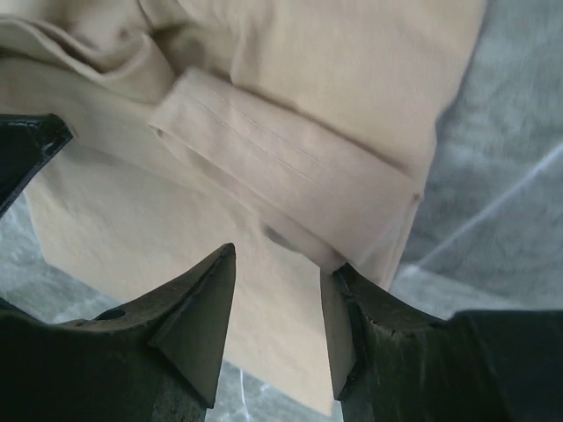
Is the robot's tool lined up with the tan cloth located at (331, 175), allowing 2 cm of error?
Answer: No
